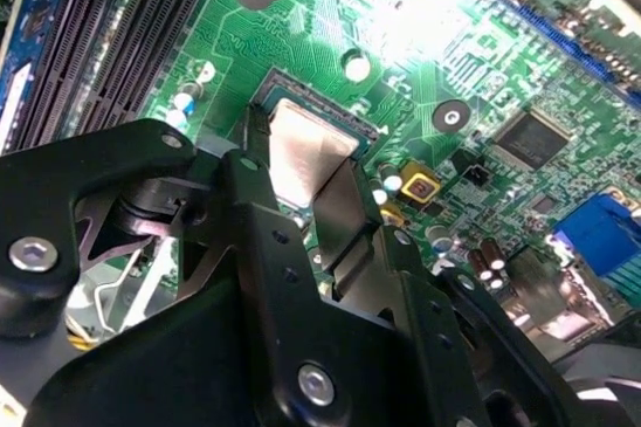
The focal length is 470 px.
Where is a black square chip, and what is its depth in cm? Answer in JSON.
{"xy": [530, 138], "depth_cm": 15.5}
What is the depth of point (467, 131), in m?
0.155
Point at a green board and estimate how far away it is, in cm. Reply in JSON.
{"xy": [439, 41], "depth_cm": 13.7}
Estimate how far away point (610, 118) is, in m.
0.151
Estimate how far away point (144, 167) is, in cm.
10.1
